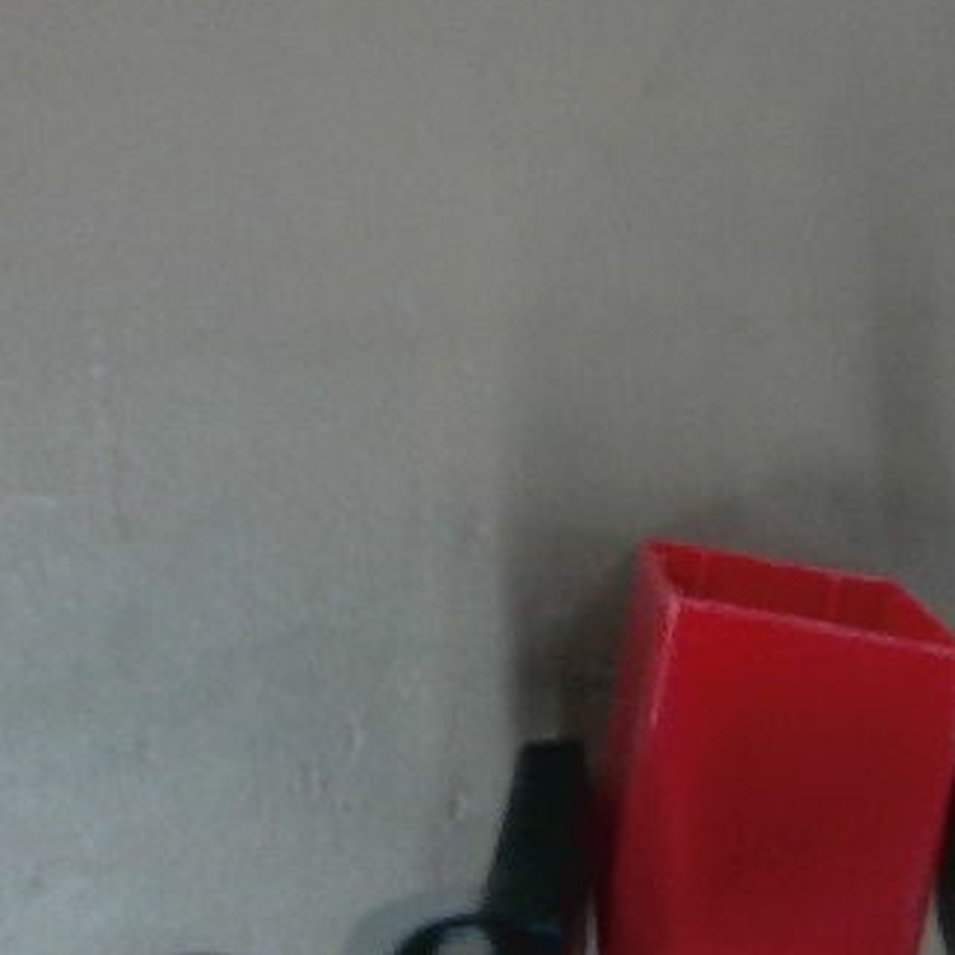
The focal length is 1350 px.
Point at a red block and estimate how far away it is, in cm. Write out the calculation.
Position in the image: (787, 725)
Edges: (603, 781), (939, 841)
Span in the image = sqrt((939 - 603)^2 + (841 - 781)^2) = 341 px
Actual span ≈ 3.4 cm
Depth = focal length * actual span / span in the image = 1350 * 3.4 / 341 = 13.5 cm
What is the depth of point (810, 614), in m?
0.149
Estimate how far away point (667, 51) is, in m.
0.159
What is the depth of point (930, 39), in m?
0.162
